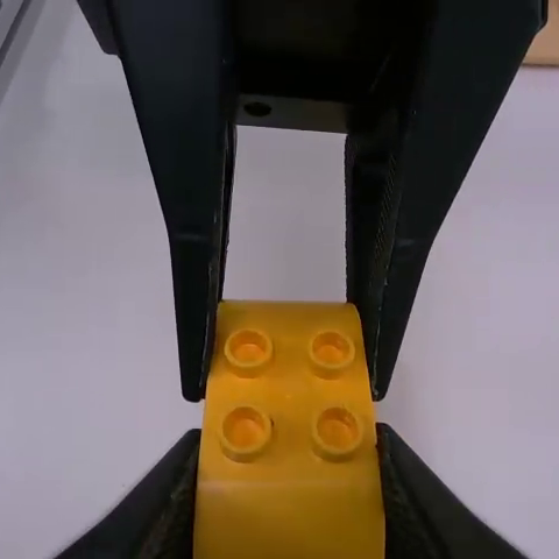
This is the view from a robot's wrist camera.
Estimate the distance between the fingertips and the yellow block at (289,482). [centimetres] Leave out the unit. 1.7
